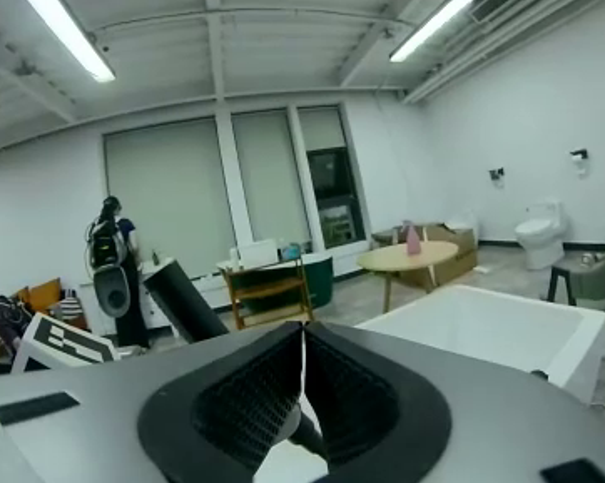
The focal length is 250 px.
<question>Need depth of pixel x=77, y=253 from the camera. (in metres) Answer in JSON.</question>
<answer>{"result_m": 2.56}</answer>
<question>distance camera the toilet at x=538, y=228
(in metres) Answer in JSON.</question>
<answer>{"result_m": 1.92}</answer>
<question>Camera distance of pixel x=181, y=201 in metres? Answer in JSON.</question>
<answer>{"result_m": 2.94}</answer>
